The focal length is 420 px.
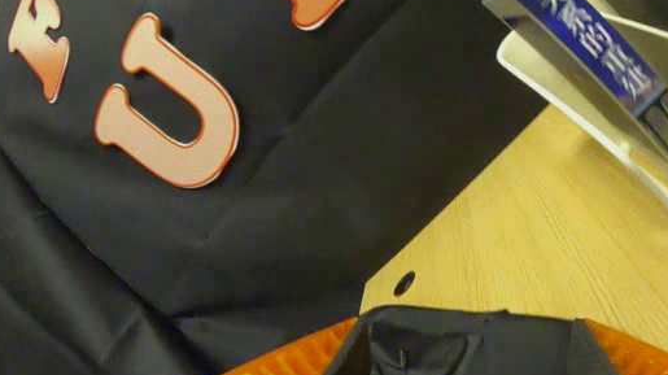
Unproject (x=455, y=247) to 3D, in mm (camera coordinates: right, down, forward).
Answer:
(192, 111, 640)

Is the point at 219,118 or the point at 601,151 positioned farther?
the point at 219,118

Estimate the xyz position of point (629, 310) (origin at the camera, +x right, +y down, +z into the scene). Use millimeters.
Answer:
(225, 119, 255)

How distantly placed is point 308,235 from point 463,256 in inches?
14.46

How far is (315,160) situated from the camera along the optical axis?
77.0 cm

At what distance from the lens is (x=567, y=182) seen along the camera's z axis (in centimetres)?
46.0

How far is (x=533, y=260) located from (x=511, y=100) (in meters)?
0.365

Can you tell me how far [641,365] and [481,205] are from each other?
1.942ft

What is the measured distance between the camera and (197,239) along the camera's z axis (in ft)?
2.995

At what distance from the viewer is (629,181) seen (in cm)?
34.8

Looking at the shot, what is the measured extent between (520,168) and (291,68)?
0.429 metres

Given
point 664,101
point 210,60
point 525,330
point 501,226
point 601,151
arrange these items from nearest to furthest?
point 664,101 < point 525,330 < point 601,151 < point 501,226 < point 210,60

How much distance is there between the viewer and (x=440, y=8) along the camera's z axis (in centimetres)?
59.3

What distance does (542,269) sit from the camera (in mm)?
400

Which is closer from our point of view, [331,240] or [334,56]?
[334,56]

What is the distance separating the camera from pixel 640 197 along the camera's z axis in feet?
1.053

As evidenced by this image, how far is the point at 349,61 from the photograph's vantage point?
664 millimetres

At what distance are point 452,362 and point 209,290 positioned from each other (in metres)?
0.772

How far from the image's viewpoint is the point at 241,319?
104.2 centimetres

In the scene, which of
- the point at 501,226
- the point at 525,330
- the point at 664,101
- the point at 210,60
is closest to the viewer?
the point at 664,101

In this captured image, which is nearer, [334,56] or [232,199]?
[334,56]

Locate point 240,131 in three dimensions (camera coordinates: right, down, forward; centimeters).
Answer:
(-17.9, -11.3, 76.0)

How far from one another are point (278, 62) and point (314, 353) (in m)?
0.631
